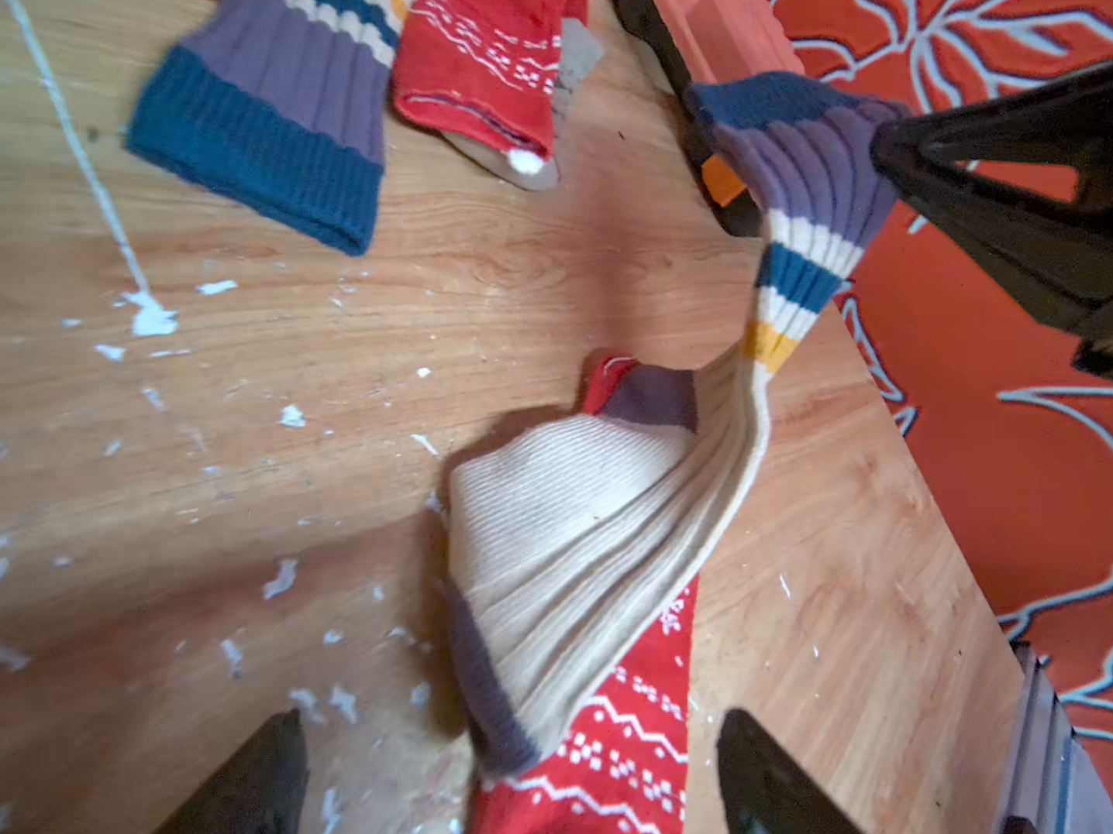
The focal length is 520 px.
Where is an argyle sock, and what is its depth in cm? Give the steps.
Pixel: (260, 101)
Endpoints: (145, 87), (381, 124)
Size in pixels = sqrt((381 - 145)**2 + (124 - 87)**2) = 239 px
True size ~ 7.8 cm
Depth = focal length * true size / size in pixels = 520 * 7.8 / 239 = 17.0 cm
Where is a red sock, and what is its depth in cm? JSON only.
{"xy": [477, 53], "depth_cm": 25.0}
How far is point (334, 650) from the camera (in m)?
0.14
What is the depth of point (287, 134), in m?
0.18
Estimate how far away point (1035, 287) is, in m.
0.17
